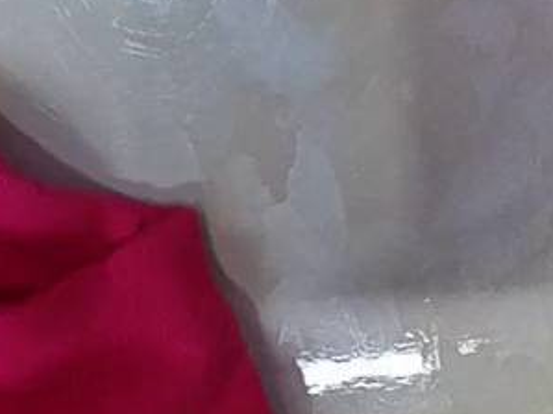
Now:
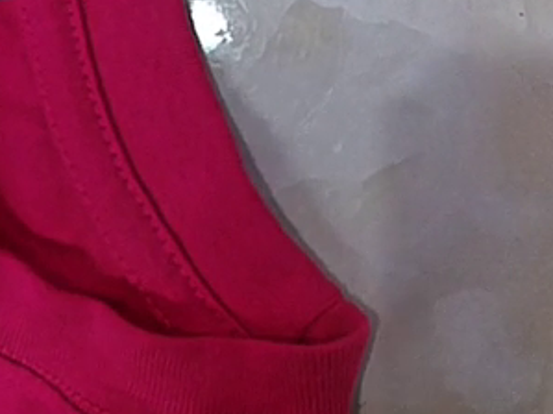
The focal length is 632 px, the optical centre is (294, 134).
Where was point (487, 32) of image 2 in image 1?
out of view
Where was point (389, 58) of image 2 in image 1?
out of view
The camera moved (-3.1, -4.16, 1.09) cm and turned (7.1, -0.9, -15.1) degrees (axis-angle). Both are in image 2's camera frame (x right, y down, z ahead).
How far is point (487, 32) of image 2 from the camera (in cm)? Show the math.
Same point in image 1: out of view, so can't triangulate
Estimated depth ≈ 9.9 cm
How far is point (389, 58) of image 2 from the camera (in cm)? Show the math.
Same point in image 1: out of view, so can't triangulate
Estimated depth ≈ 10.0 cm
